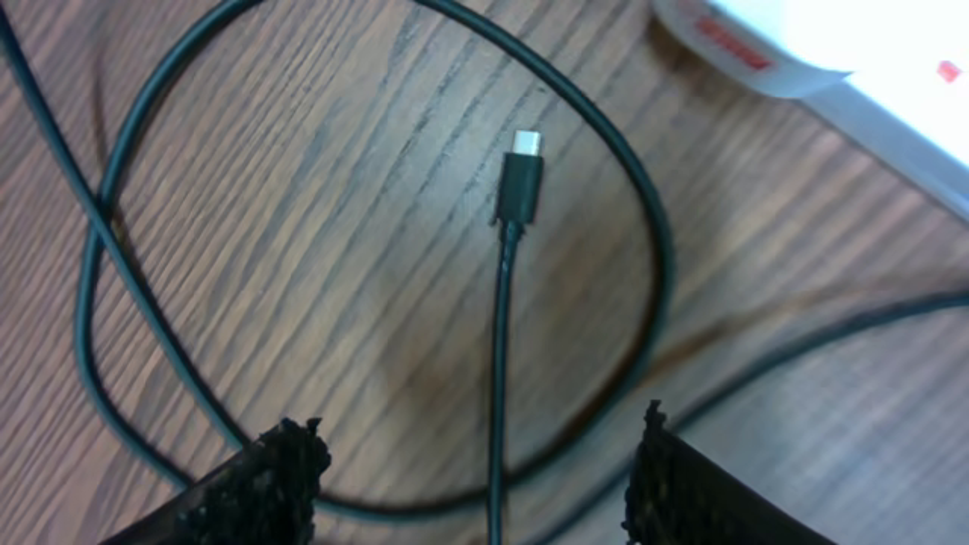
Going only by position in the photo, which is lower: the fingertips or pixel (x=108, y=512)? pixel (x=108, y=512)
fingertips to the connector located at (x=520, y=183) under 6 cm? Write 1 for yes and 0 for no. 0
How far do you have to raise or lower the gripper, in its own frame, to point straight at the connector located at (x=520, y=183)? up: 3.4 cm
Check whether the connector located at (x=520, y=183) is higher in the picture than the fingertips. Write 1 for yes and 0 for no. 1
